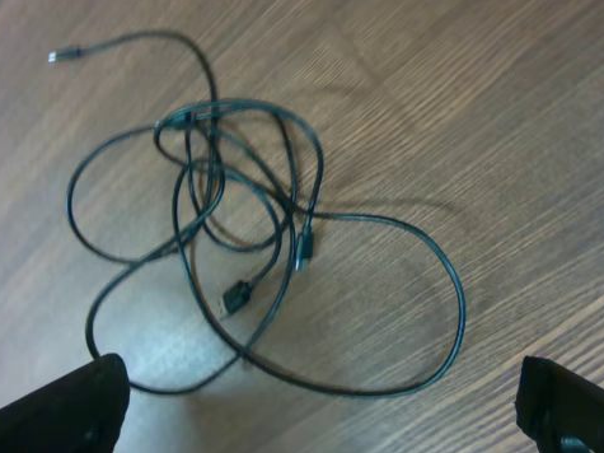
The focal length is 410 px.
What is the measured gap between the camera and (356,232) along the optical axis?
0.806ft

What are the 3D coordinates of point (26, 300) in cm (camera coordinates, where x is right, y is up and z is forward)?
(-23.1, -6.3, 36.0)

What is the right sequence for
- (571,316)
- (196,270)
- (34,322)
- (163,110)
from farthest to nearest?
(34,322), (163,110), (196,270), (571,316)

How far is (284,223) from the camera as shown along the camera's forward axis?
266mm

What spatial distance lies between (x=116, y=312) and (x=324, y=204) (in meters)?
0.182

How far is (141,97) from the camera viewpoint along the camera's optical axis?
12.87 inches

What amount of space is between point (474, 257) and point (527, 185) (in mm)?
47

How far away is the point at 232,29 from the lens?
0.297 meters

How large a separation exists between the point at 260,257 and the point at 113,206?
0.447 ft

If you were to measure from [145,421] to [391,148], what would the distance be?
252mm

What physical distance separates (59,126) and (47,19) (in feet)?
0.344

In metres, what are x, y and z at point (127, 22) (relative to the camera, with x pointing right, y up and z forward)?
(-0.140, 0.165, 0.341)

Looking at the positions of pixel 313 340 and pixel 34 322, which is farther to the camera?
pixel 34 322

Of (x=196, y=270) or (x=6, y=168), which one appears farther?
(x=6, y=168)

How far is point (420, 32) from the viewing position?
24.0 cm

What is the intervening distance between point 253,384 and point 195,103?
0.654 feet

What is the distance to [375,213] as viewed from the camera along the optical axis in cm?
24.2

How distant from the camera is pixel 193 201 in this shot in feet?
0.970

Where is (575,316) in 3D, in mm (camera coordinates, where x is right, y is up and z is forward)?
(136, -45, 195)

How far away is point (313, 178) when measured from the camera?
260mm

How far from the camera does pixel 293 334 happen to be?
0.257m

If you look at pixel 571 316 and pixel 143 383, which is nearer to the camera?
pixel 571 316

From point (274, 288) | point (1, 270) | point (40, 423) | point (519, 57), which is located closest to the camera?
point (40, 423)
